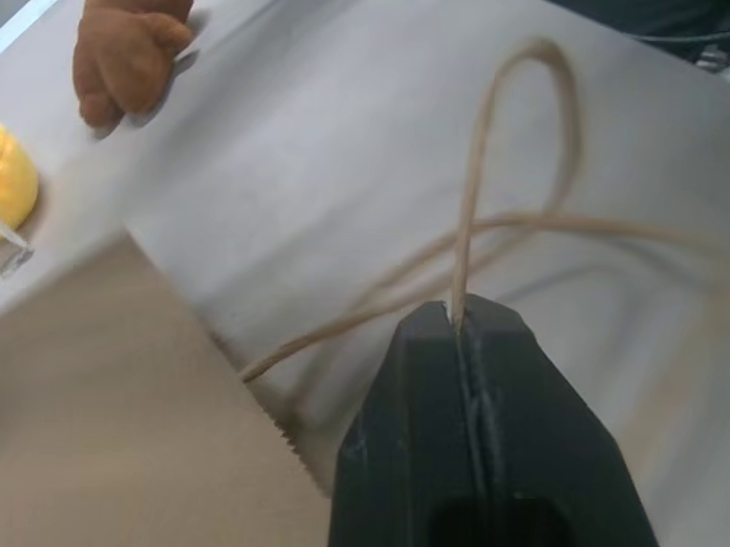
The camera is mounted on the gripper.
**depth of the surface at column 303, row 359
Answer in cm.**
approximately 16.4 cm

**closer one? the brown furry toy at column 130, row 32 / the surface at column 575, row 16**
the surface at column 575, row 16

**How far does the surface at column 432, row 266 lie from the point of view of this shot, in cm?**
approximately 15.6 cm

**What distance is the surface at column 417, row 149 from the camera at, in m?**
approximately 0.186 m

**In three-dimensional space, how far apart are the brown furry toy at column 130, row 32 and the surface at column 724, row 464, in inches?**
approximately 12.9 in

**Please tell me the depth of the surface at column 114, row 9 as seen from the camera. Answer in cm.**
approximately 32.6 cm

